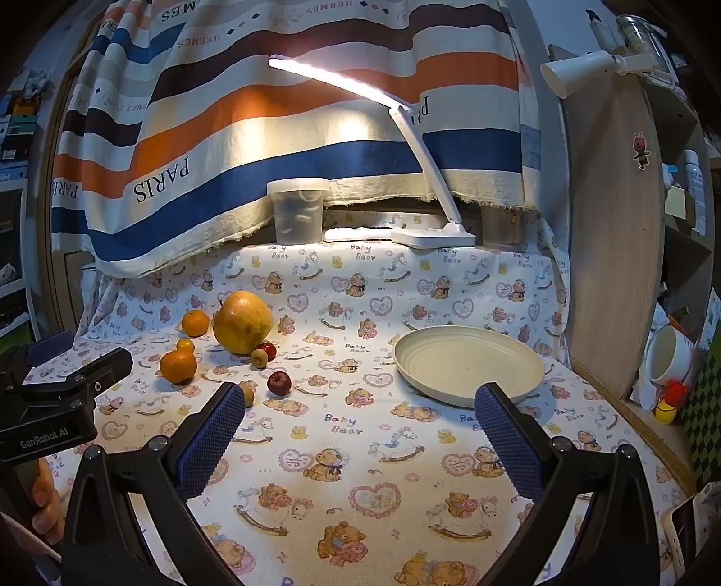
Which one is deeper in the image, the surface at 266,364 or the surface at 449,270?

The surface at 449,270

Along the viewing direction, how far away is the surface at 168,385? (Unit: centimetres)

27.5 cm

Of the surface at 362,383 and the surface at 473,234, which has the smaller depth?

The surface at 362,383

